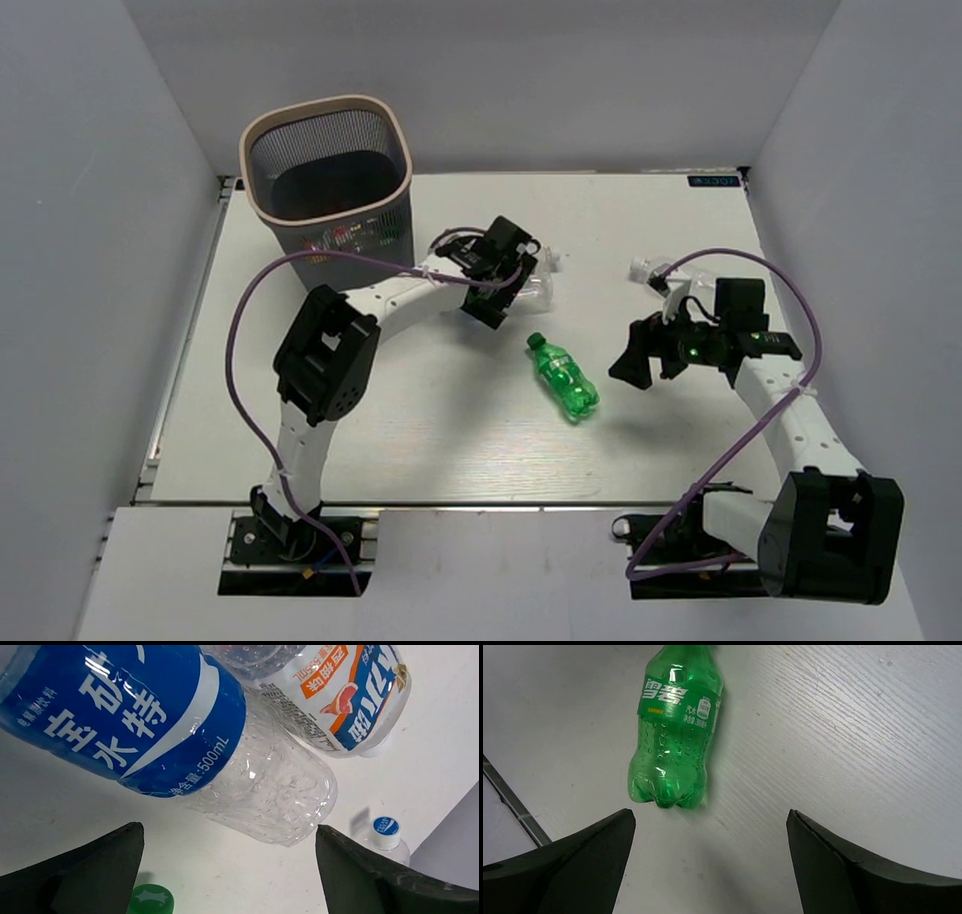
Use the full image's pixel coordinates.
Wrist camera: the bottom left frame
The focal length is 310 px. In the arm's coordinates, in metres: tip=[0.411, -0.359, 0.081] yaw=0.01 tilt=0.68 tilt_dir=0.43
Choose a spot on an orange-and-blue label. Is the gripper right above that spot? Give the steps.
Orange-and-blue label: pixel (340, 674)
Spot straight below the gripper: (173, 777)
Gap right in the image ≈ 0.050 m
Gap up in the image ≈ 0.068 m
Image right, in the arm's axes = (cos(yaw), sin(yaw)) = (cos(0.01), sin(0.01)) = (1.000, 0.010)
Image up, in the arm's axes = (-sin(yaw), cos(yaw)) = (-0.010, 1.000)
Move = gap right × image right + gap up × image up = 0.050 × (1.000, 0.010) + 0.068 × (-0.010, 1.000) = (0.049, 0.069) m
New position = tip + move = (0.411, -0.359) + (0.049, 0.069) = (0.460, -0.290) m
Length of the move = √(0.049² + 0.069²) = 0.085 m
Lined up (within 0.02 m)? 0.085 ≥ 0.02, so no
